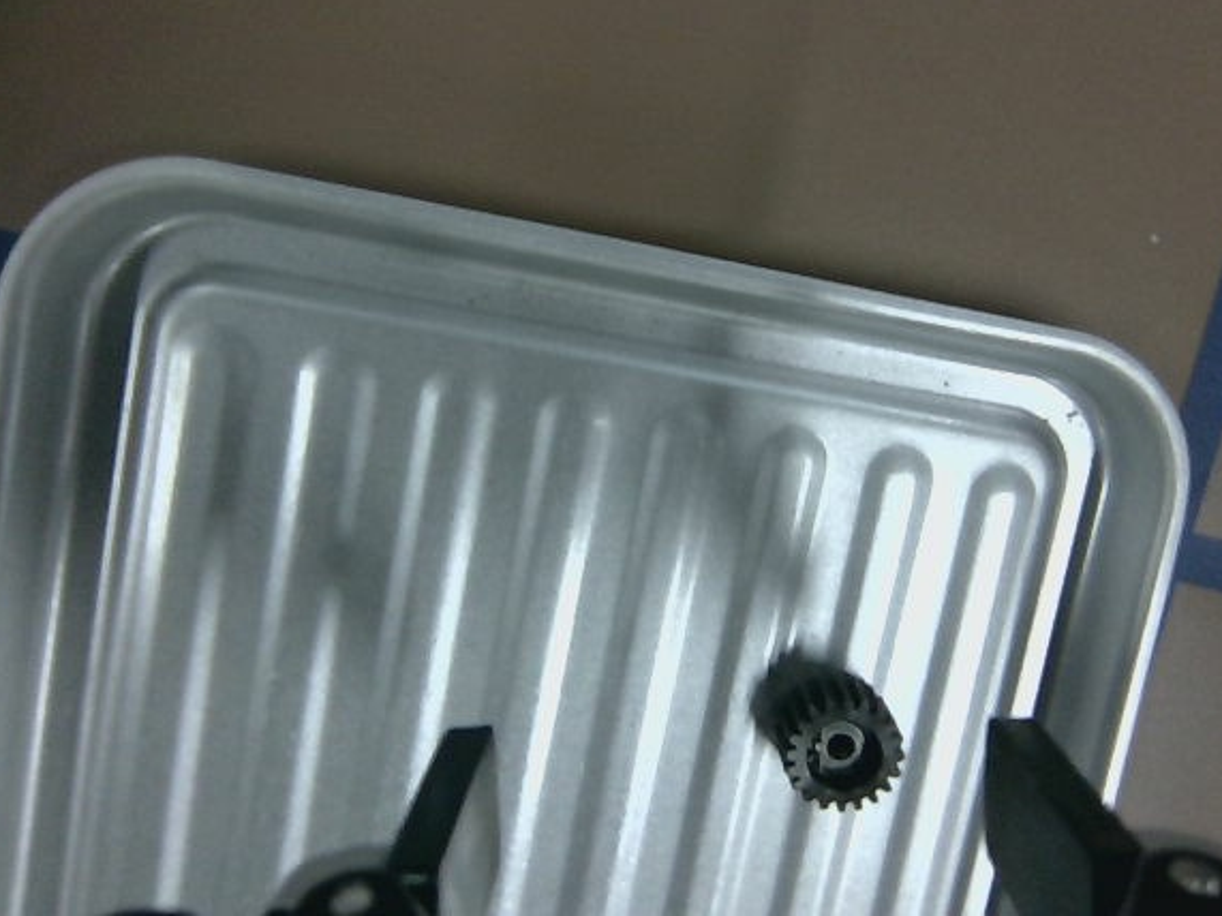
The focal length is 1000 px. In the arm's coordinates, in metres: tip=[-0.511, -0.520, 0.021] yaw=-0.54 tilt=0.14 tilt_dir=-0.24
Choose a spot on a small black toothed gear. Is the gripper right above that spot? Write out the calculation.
Small black toothed gear: pixel (833, 733)
Going straight down, the gripper lands at: (710, 704)
Error right in the image: about 0.020 m
Error up in the image: about -0.003 m
Image right, in the arm's axes = (cos(yaw), sin(yaw)) = (cos(-0.54), sin(-0.54)) = (0.858, -0.514)
Image up, in the arm's axes = (-sin(yaw), cos(yaw)) = (0.514, 0.858)
Move = error right * image right + error up * image up = 0.020 * (0.858, -0.514) + (-0.003) * (0.514, 0.858) = (0.016, -0.013) m
Target = tip + move = (-0.511, -0.520) + (0.016, -0.013) = (-0.495, -0.533) m
Distance to move = sqrt(0.016^2 + (-0.013)^2) = 0.021 m
Lined up (within 0.02 m)? 0.021 >= 0.02, so no
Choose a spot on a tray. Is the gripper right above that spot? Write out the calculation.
Tray: pixel (352, 476)
Going straight down, the gripper lands at: (710, 704)
Error right in the image: about -0.062 m
Error up in the image: about 0.045 m
Image right, in the arm's axes = (cos(yaw), sin(yaw)) = (cos(-0.54), sin(-0.54)) = (0.858, -0.514)
Image up, in the arm's axes = (-sin(yaw), cos(yaw)) = (0.514, 0.858)
Move = error right * image right + error up * image up = -0.062 * (0.858, -0.514) + 0.045 * (0.514, 0.858) = (-0.030, 0.070) m
Target = tip + move = (-0.511, -0.520) + (-0.030, 0.070) = (-0.541, -0.450) m
Distance to move = sqrt((-0.030)^2 + 0.070^2) = 0.076 m
Lined up (within 0.02 m)? 0.076 >= 0.02, so no
